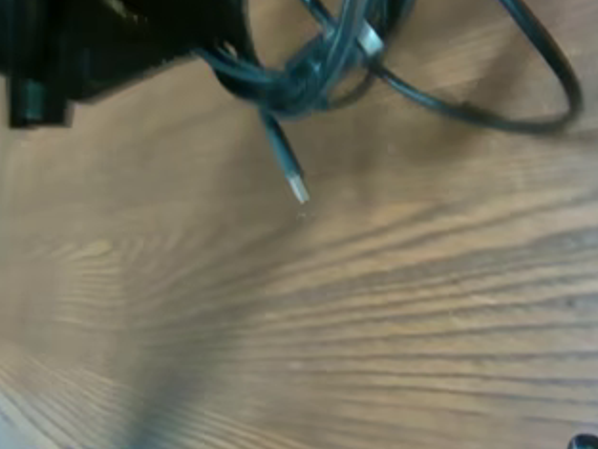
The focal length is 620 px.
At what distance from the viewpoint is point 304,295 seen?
0.341 meters

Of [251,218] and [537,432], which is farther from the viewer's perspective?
[251,218]

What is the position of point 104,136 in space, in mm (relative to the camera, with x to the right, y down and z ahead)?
(-195, -88, 612)

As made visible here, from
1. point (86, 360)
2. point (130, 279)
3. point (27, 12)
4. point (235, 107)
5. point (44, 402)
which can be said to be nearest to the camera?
point (27, 12)

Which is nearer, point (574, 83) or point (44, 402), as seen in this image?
point (574, 83)

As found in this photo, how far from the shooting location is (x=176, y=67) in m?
0.508

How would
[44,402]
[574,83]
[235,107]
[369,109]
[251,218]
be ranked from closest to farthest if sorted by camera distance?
[574,83]
[369,109]
[251,218]
[235,107]
[44,402]

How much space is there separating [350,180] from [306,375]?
10.5 cm

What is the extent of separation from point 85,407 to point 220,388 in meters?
0.224

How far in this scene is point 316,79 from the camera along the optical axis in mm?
236

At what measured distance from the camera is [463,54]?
28.4 cm

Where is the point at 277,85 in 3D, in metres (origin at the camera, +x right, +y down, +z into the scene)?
(-0.009, -0.057, 0.257)

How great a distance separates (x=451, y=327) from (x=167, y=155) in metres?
0.302

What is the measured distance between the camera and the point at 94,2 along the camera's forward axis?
0.231 m

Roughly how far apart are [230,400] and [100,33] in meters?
0.234

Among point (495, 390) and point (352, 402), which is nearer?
point (495, 390)

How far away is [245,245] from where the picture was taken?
0.390 meters

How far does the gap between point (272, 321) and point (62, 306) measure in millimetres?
357

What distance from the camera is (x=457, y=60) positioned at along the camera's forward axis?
0.941ft

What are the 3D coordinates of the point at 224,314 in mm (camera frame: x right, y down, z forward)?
(-48, 58, 397)

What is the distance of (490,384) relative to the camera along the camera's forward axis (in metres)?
0.247

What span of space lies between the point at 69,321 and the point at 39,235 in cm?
16.9

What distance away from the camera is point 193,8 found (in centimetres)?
26.9
